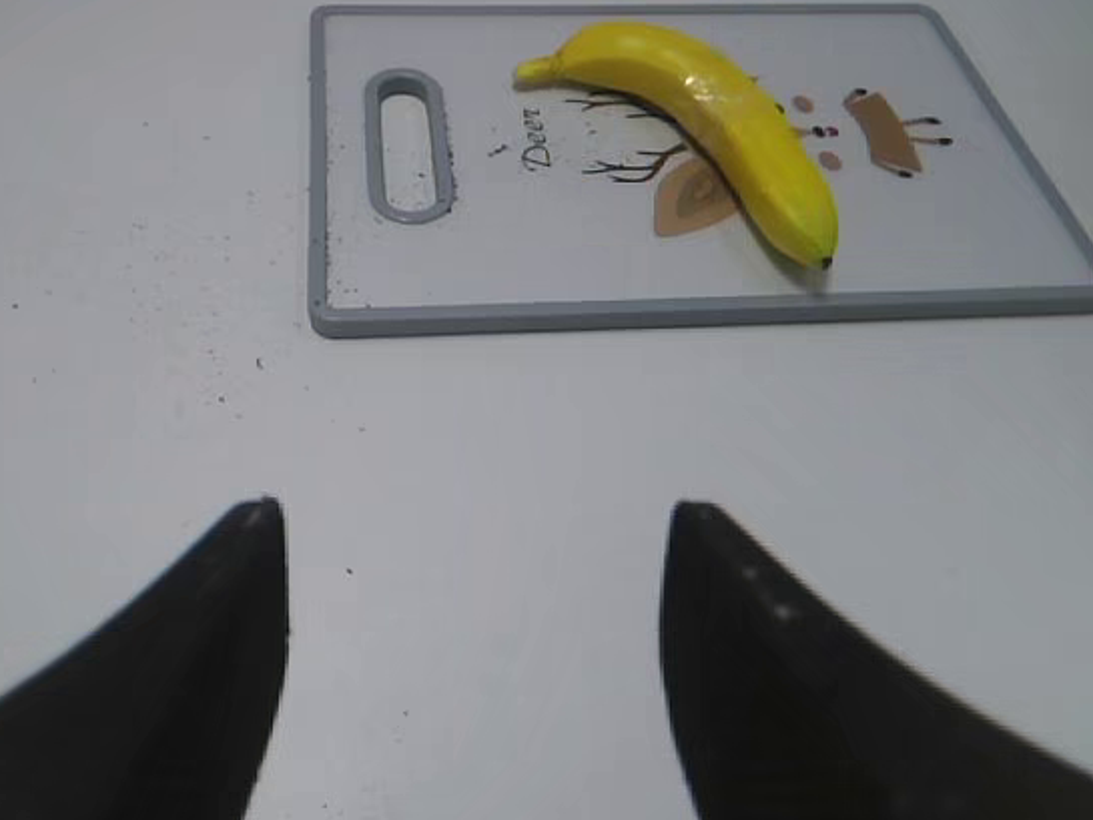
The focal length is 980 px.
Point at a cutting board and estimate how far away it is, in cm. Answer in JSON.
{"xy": [696, 293], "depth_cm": 42.7}
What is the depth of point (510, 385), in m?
0.40
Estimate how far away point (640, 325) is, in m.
0.42
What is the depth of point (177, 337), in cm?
41.0
